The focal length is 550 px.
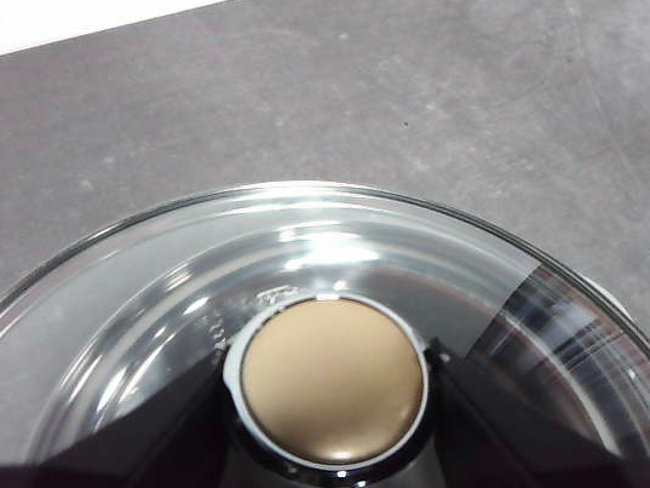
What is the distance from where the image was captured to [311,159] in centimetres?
50.0

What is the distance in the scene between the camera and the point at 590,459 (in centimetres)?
7.7

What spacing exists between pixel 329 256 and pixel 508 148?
1.153ft

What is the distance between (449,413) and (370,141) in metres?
0.433

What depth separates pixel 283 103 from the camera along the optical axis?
548mm

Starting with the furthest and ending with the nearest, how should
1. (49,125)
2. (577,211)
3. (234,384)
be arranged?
1. (49,125)
2. (577,211)
3. (234,384)

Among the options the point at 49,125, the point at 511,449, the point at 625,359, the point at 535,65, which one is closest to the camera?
the point at 511,449

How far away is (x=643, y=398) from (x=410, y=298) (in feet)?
0.275

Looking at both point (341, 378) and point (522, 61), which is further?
point (522, 61)

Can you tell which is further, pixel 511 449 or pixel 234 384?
pixel 234 384

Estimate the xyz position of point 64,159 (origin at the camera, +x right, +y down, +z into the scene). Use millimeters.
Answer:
(-231, -75, 493)

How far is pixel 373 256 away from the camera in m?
0.223

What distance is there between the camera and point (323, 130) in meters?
0.525

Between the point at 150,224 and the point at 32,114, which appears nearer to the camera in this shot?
the point at 150,224

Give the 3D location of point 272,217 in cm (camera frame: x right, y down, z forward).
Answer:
(-2.1, -1.1, 22.6)

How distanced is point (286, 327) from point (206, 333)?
4.32 inches

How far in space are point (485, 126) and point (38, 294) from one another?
1.442ft

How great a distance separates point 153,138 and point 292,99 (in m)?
0.140

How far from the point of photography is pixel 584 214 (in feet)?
1.528

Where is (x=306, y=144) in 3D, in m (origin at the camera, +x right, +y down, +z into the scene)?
(-0.017, -0.093, 0.512)

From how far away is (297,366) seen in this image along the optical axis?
105mm

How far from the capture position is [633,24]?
65.6 cm

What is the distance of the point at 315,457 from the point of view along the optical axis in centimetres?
9.4
